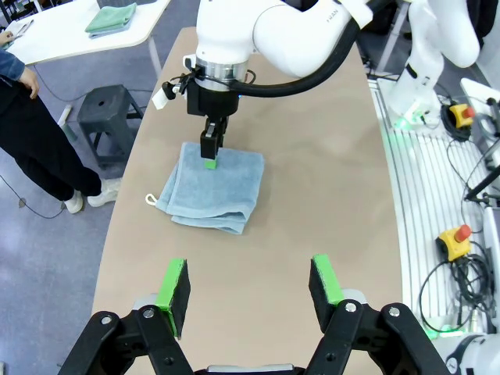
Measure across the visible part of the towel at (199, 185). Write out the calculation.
Actual size ~ 19.2 cm
Opposite edges: (168, 180), (257, 195)
Apparent size = sqrt((257 - 168)**2 + (195 - 180)**2) = 90 px
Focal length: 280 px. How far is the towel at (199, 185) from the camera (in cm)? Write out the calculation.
Distance = focal length * actual size / apparent size = 280 * 19.2 / 90 = 59.7 cm
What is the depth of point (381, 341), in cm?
9.2
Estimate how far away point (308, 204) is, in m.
0.565
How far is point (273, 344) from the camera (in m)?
0.446
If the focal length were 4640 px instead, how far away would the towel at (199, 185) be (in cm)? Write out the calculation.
Distance = focal length * actual size / apparent size = 4640 * 19.2 / 90 = 989.9 cm
